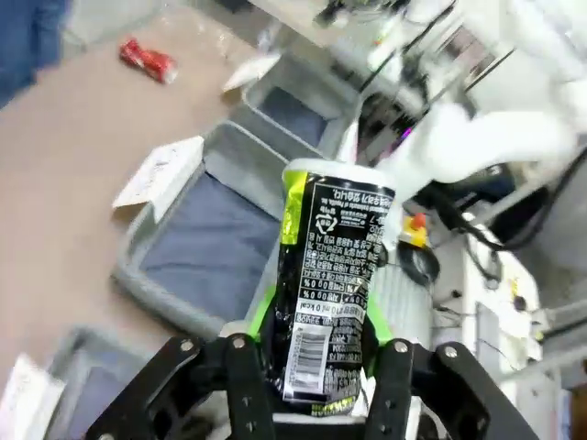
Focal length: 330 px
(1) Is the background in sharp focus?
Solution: No, it's blurry.
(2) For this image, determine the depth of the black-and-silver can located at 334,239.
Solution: 5.0 inches
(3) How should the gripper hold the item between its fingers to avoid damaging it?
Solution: Grip it gently around its sides without squeezing hard.
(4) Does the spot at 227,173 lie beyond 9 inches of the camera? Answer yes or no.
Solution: yes
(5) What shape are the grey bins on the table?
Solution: They are rectangular with rounded corners and open tops.
